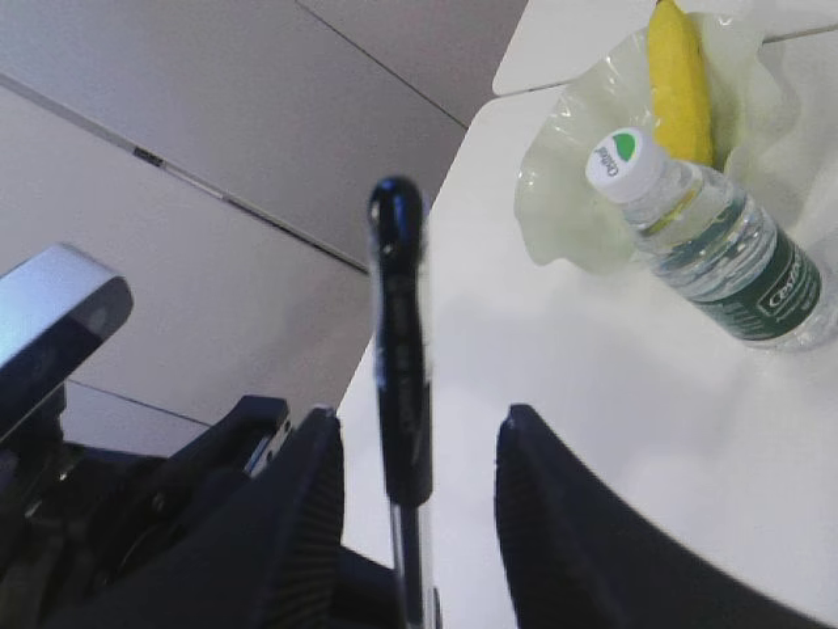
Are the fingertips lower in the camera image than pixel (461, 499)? no
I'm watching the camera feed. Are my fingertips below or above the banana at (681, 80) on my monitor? below
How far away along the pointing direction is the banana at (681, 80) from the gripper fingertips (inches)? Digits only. 15.6
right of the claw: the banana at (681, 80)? yes
